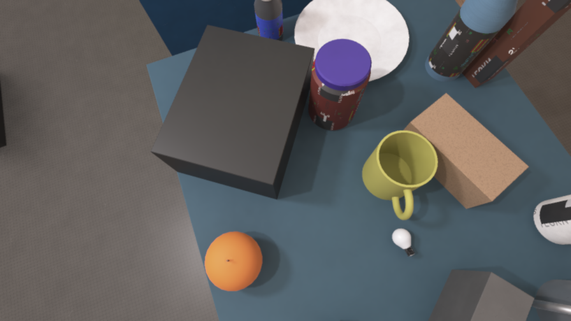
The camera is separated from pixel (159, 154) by 0.402 meters.
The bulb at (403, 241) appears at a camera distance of 0.428 meters.
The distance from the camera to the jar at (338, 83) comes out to 0.381 meters.
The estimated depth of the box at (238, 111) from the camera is 0.416 meters.
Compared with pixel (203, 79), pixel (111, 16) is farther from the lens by 1.013 meters.
